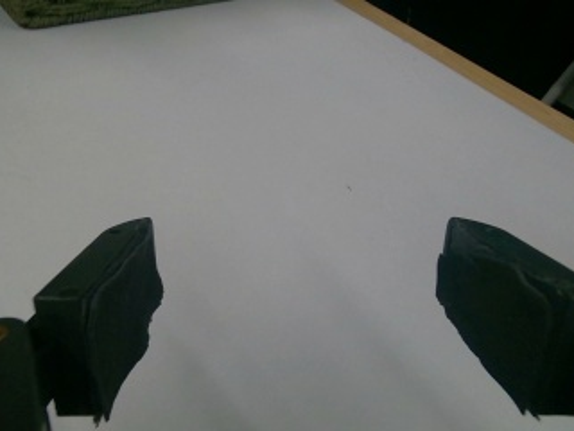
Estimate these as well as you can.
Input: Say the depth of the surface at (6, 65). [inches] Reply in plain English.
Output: I'd estimate 9.9 inches.
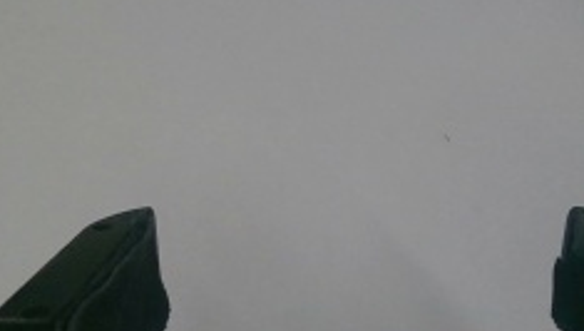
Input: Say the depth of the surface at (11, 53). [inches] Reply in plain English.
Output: I'd estimate 9.2 inches.
